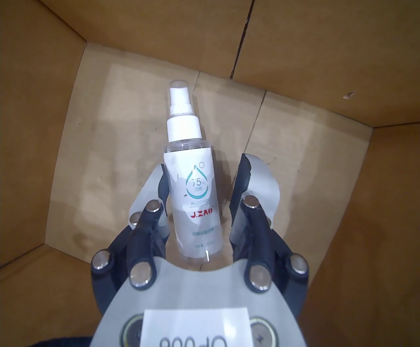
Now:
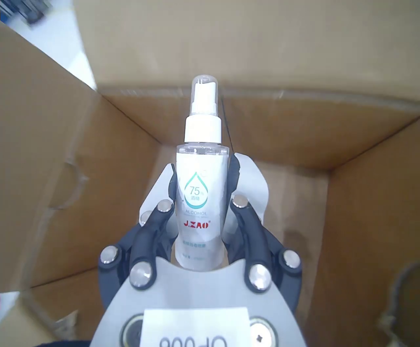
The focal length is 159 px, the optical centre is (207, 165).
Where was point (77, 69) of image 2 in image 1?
out of view
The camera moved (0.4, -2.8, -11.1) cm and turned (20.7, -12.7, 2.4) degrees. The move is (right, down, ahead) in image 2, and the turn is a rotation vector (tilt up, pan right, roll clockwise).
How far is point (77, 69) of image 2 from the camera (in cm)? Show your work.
In image 1: out of view, so can't triangulate
Depth: about 48.1 cm
